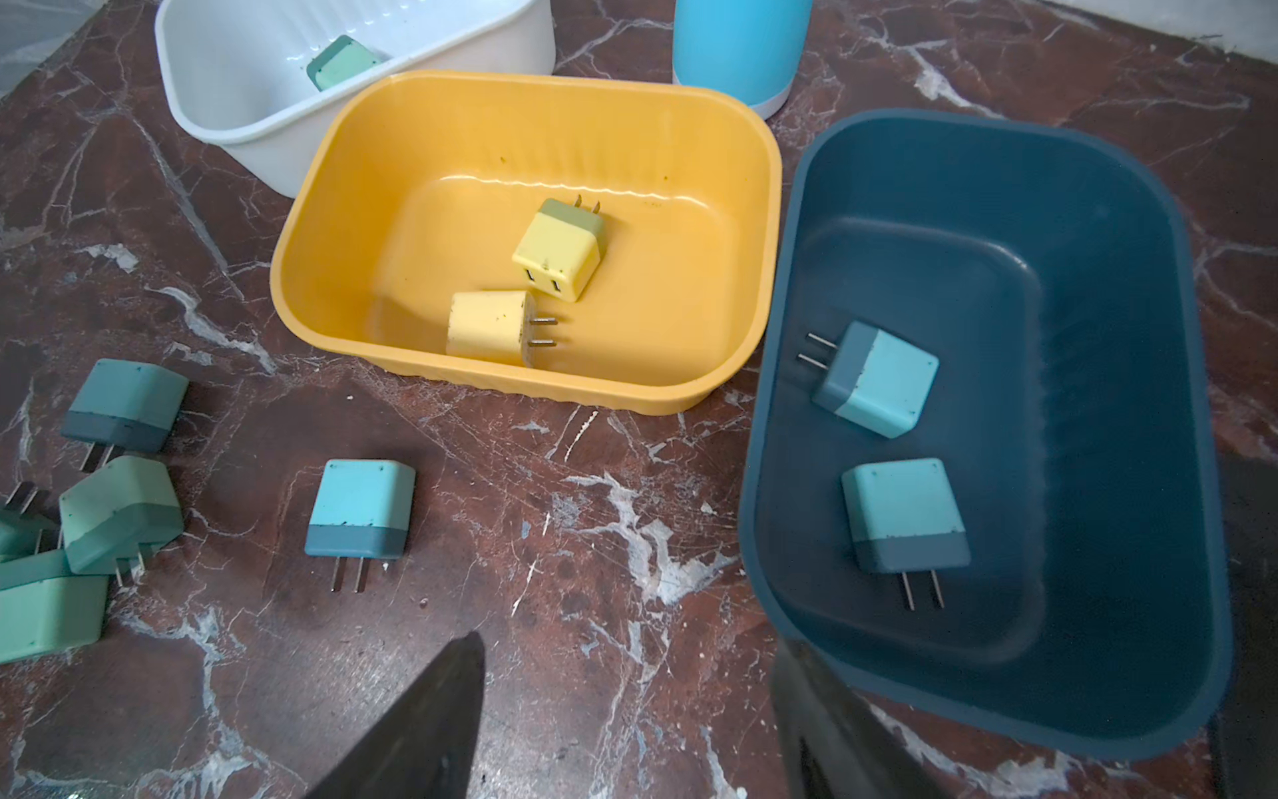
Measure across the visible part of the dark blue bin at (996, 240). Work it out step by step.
True size: about 24.5 cm
Edges: (965, 722), (1052, 128)
Apparent size = sqrt((1052 - 965)^2 + (722 - 128)^2) = 600 px
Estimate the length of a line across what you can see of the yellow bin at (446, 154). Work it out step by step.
True size: about 24.4 cm
Edges: (300, 193), (774, 267)
Apparent size = sqrt((774 - 300)^2 + (267 - 193)^2) = 480 px
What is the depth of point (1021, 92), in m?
0.299
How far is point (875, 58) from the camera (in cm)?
31.7
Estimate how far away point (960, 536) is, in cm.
19.7
